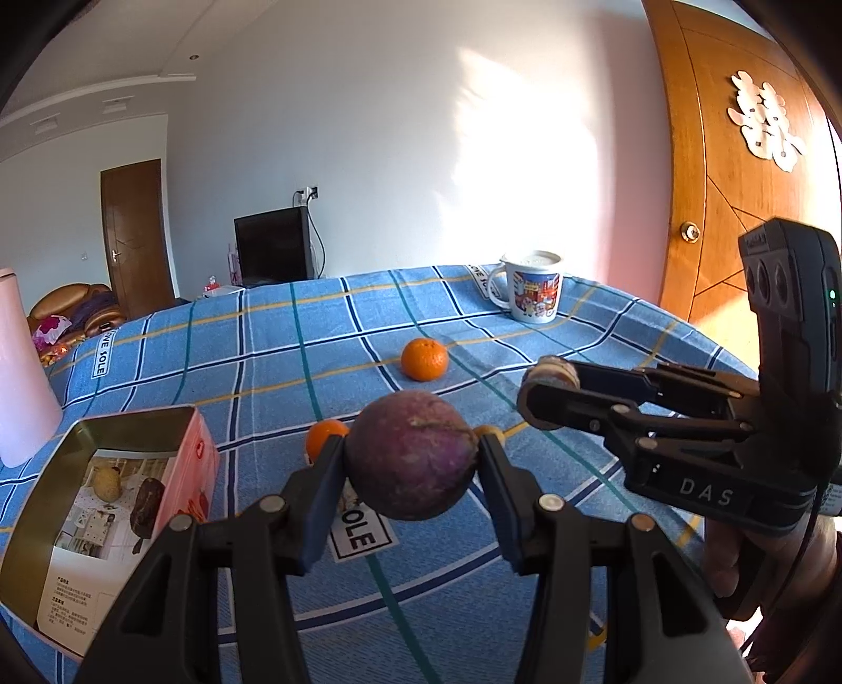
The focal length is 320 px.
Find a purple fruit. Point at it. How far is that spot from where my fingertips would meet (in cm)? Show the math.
Where the fingertips would meet: at (411, 444), depth ≈ 13.1 cm
Purple fruit: at (412, 455), depth ≈ 9.5 cm
Ahead = object depth − fingertip depth = 9.5 − 13.1 = -3.6 cm
Right of the fingertips ≈ 0.0 cm
Down from the fingertips ≈ -0.6 cm
Distance = √(ahead² + right² + down²) = √((-3.6)² + 0.0² + (-0.6)²) = 3.6 cm
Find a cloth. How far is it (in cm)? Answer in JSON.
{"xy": [274, 337], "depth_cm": 38.3}
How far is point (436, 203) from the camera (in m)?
1.228
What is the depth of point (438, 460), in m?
0.096
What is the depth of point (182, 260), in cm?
303.3
